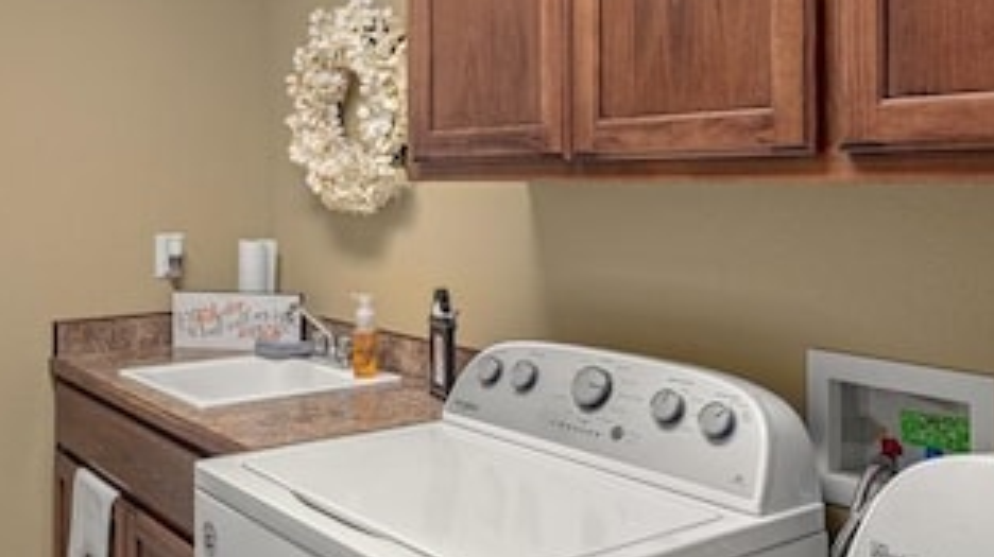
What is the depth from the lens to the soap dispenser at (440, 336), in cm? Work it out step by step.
Opposite edges: (441, 287), (441, 400)
True size across the view ≈ 22.9 cm
Size in the image = 400 - 287 = 113 px
Focal length ≈ 1060 px
Depth = focal length * true size / size in the image = 1060 * 22.9 / 113 = 214.8 cm
